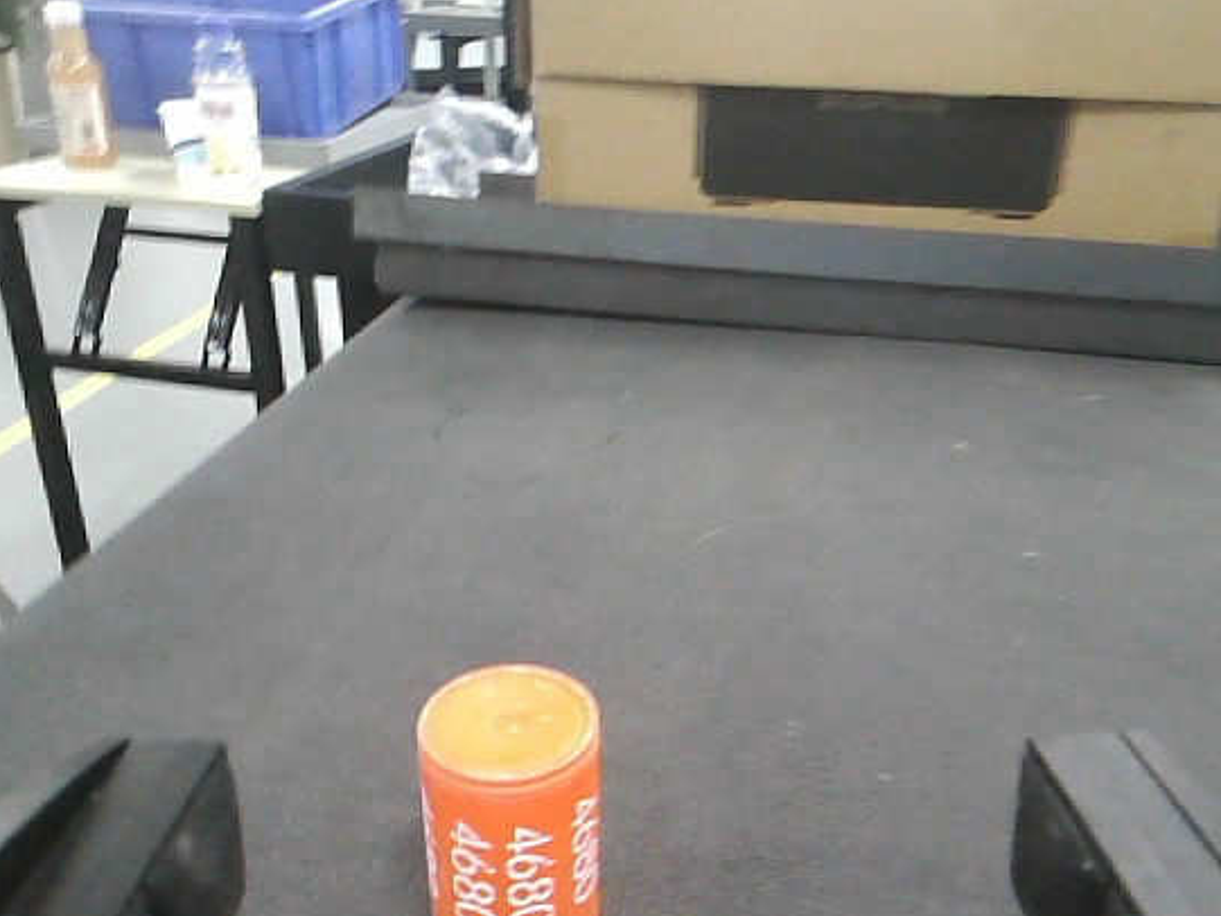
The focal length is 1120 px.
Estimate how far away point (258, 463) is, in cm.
60.3
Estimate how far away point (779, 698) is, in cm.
42.7
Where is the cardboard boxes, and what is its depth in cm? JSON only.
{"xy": [892, 109], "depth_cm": 73.9}
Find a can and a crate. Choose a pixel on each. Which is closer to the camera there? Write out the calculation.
Can: pixel (511, 838), depth: about 27.6 cm
Crate: pixel (294, 50), depth: about 138.8 cm
Compare the depths: 27.6 < 138.8
Answer: can
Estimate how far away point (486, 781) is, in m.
0.27
